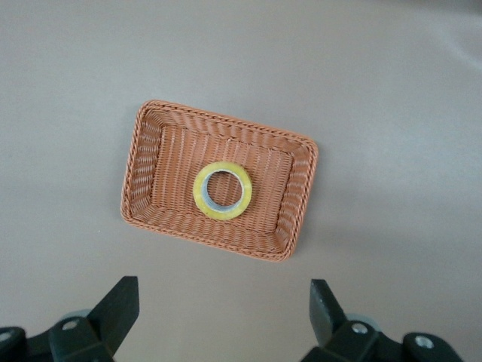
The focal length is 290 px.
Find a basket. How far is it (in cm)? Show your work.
Location: (178, 139)
Edges: (128, 158), (306, 203)
Apparent size = sqrt((306 - 128)^2 + (203 - 158)^2) = 184 px
True size: about 34.6 cm
Distance from the camera = focal length * true size / apparent size = 290 * 34.6 / 184 = 54.5 cm
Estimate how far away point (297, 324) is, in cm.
63.1
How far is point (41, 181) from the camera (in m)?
0.622
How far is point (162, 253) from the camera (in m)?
0.628
